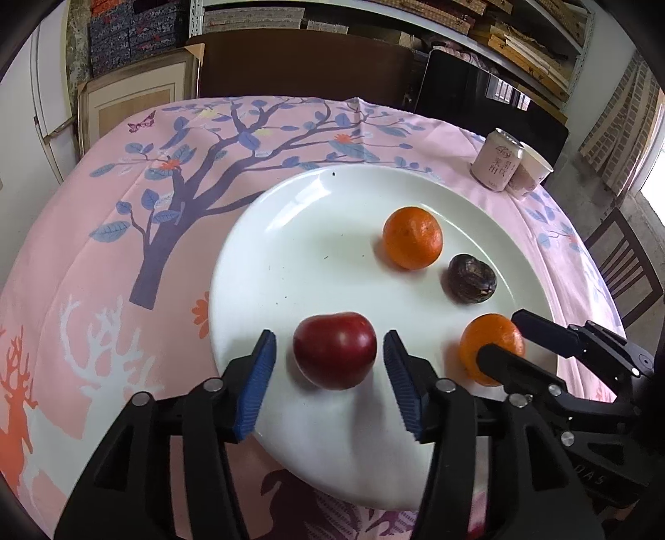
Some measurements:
1. What's the as-the-crow-flies distance from the point at <226, 174> to the point at <456, 132>?
Options: 210.8 cm | 99.8 cm | 445.0 cm | 47.3 cm
47.3 cm
2. What is the direct line distance between the point at <239, 182> and the point at <277, 196>?
Options: 8.0 cm | 2.8 cm | 13.3 cm | 4.8 cm
8.0 cm
3. Can you measure the point at <244, 165> to the point at <193, 114>?
Options: 19.8 cm | 31.1 cm
19.8 cm
4. Of the point at <193, 114> and the point at <456, 132>, which has the smaller depth?
Options: the point at <193, 114> | the point at <456, 132>
the point at <193, 114>
5. Farther one, the point at <267, 351> or the point at <244, 165>?
Options: the point at <267, 351> | the point at <244, 165>
the point at <244, 165>
6. What depth does the camera see the point at <226, 174> at?
Options: 22.9 cm | 16.3 cm
22.9 cm
7. How far away does the point at <277, 196> sit from the point where this was shot?
Options: 17.0 cm | 51.5 cm | 29.6 cm
17.0 cm
8. Depth estimate for the point at <239, 182>, please.
Options: 34.0 cm | 22.3 cm
22.3 cm
